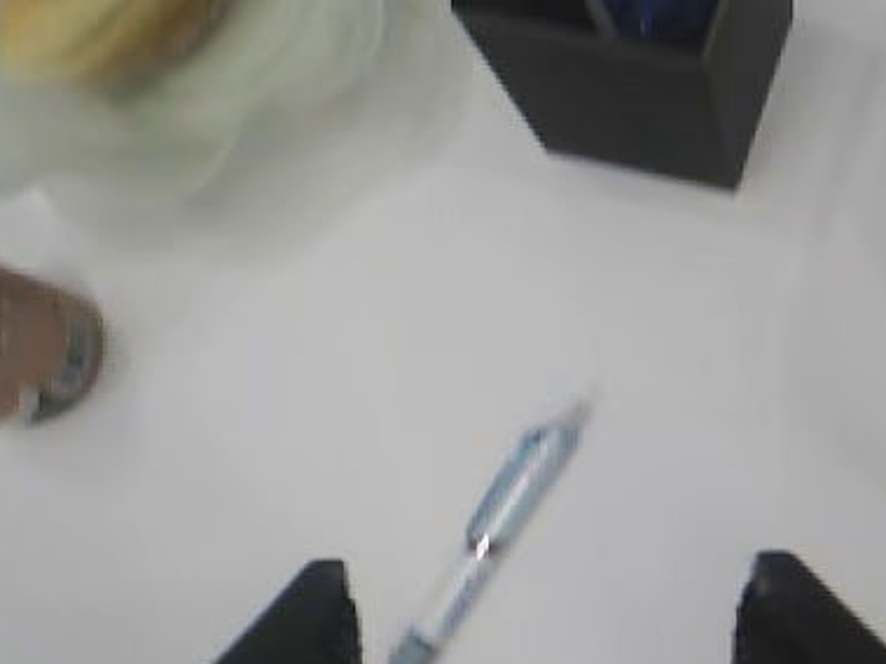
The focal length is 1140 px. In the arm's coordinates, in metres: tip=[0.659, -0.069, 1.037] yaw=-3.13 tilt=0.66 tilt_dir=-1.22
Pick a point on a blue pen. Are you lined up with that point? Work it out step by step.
Blue pen: pixel (543, 450)
Going straight down, the gripper lands at: (725, 571)
Offset right in the picture ≈ -0.060 m
Offset up in the picture ≈ 0.041 m
Picture right, in the arm's axes = (cos(yaw), sin(yaw)) = (cos(-3.13), sin(-3.13)) = (-1.000, -0.012)
Picture up, in the arm's axes = (-sin(yaw), cos(yaw)) = (0.012, -1.000)
Move = offset right · picture right + offset up · picture up = -0.060 · (-1.000, -0.012) + 0.041 · (0.012, -1.000) = (0.060, -0.040) m
Goal = tip + move = (0.659, -0.069) + (0.060, -0.040) = (0.719, -0.109) m
Distance to move = √(0.060² + (-0.040)²) = 0.072 m
Lined up (within 0.02 m)? 0.072 ≥ 0.02, so no
